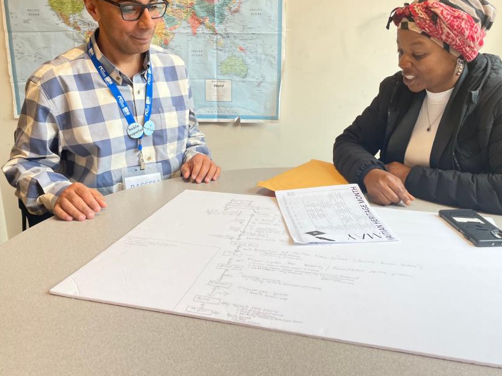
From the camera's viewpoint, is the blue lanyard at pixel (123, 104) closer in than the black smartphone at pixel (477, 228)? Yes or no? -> no
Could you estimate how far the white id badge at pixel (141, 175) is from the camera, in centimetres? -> 141.9 cm
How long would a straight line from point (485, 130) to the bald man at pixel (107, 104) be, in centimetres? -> 91.8 cm
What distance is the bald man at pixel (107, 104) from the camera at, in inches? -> 54.9 in
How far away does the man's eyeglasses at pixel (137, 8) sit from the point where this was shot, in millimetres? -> 1373 mm
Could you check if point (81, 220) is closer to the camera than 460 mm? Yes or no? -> no
